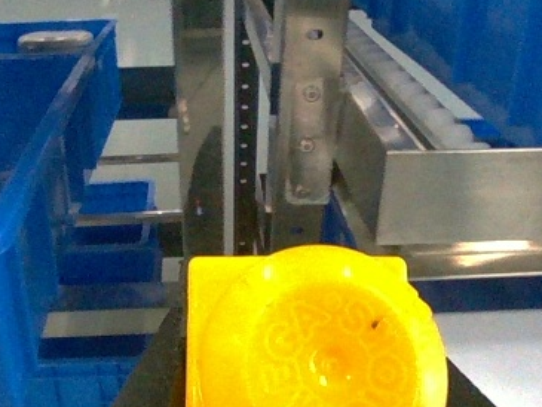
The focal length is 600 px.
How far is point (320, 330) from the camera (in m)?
0.07
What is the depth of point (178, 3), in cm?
42.5
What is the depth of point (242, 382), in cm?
6.7
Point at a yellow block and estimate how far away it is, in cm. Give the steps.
Location: (318, 370)
Opposite edges: (188, 392), (446, 395)
Span in pixels = sqrt((446 - 188)^2 + (395 - 392)^2) = 258 px
Actual span: about 3.0 cm
Depth = focal length * actual span / span in pixels = 600 * 3.0 / 258 = 7.0 cm
